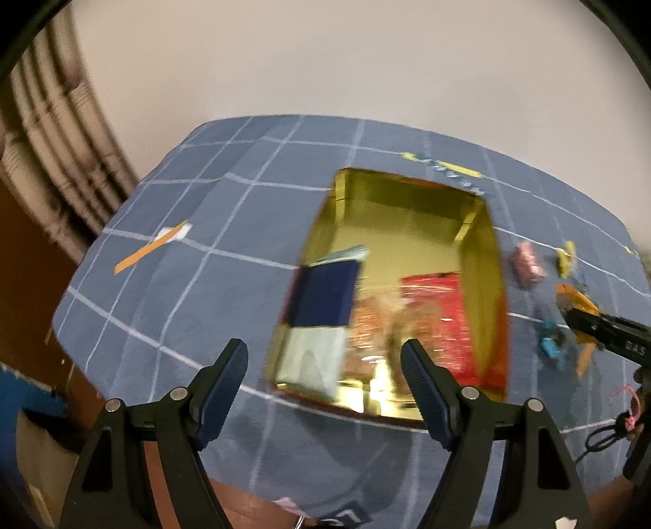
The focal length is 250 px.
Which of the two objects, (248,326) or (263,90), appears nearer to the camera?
(248,326)

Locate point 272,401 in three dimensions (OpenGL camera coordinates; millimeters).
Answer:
(-42, -101, -183)

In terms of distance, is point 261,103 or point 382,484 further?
point 261,103

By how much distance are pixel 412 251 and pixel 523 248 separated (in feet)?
0.449

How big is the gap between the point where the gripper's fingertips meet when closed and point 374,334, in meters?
0.073

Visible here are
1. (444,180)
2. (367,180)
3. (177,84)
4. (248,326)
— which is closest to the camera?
(248,326)

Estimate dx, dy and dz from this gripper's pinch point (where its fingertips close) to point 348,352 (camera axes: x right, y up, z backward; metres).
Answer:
(0.018, -0.022, -0.053)

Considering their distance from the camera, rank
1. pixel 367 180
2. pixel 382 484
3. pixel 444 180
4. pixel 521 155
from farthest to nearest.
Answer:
pixel 521 155
pixel 444 180
pixel 367 180
pixel 382 484

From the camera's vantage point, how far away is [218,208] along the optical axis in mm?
299

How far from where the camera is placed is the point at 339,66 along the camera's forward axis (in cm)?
34.7

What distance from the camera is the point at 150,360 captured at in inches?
7.65

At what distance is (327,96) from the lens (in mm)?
406

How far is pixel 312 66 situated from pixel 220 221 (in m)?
0.356

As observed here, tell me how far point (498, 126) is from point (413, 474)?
0.558 metres

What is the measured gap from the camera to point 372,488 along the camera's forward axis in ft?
0.460

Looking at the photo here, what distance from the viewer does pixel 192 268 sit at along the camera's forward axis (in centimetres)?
25.1

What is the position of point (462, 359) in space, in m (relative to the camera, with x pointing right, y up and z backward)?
(0.115, -0.069, -0.179)

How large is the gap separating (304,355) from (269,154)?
0.331 m

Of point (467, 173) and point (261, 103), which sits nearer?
point (467, 173)

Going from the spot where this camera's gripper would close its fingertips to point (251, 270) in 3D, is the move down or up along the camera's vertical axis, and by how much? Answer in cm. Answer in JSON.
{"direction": "up", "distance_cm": 4.1}

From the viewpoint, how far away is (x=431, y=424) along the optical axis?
0.069 meters

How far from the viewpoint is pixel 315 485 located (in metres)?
0.144

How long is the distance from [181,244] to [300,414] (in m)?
0.226

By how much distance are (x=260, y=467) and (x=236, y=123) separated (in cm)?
60.2

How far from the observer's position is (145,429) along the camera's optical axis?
0.054 m

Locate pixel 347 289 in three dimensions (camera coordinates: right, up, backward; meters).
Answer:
(0.018, -0.010, -0.190)

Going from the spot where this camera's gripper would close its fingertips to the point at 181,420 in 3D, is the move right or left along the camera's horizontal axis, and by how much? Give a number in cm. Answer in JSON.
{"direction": "left", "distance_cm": 4.3}
